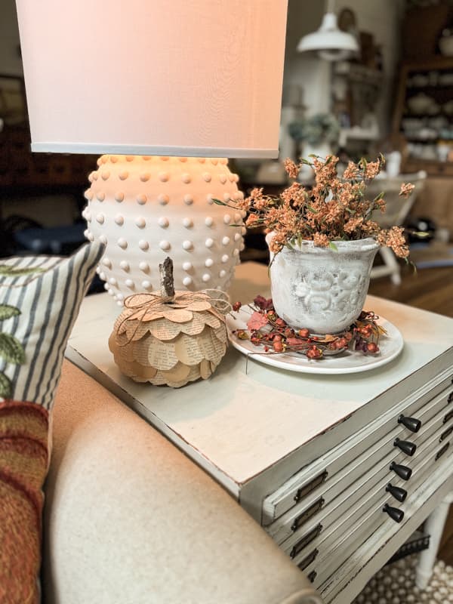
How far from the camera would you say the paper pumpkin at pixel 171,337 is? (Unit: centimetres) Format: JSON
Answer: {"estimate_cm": 87.1}
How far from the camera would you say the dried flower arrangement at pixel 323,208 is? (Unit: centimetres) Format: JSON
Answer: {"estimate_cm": 90.7}
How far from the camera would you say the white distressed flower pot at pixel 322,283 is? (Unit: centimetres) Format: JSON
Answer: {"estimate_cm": 92.4}
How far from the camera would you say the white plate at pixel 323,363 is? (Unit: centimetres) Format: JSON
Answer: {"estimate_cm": 95.1}
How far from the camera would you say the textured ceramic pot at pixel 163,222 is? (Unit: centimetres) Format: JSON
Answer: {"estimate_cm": 101.5}
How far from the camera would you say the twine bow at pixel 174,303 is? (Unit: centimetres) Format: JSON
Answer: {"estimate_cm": 93.2}
